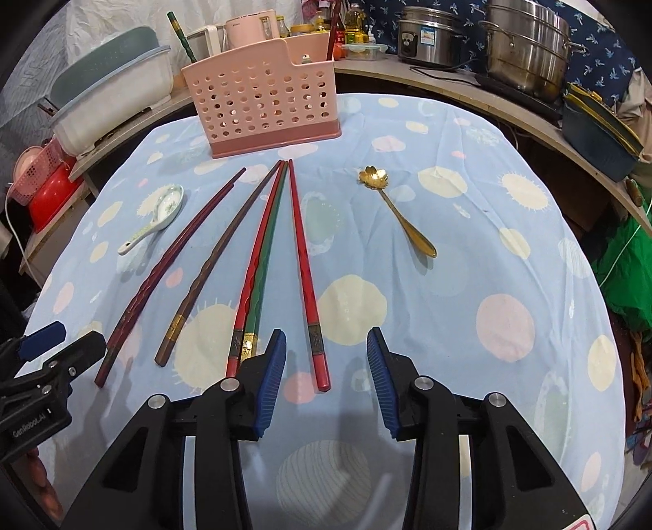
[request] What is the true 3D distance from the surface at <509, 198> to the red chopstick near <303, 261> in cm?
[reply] 21.6
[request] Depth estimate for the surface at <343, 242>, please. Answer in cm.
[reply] 18.7
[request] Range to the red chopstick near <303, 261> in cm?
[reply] 17.9
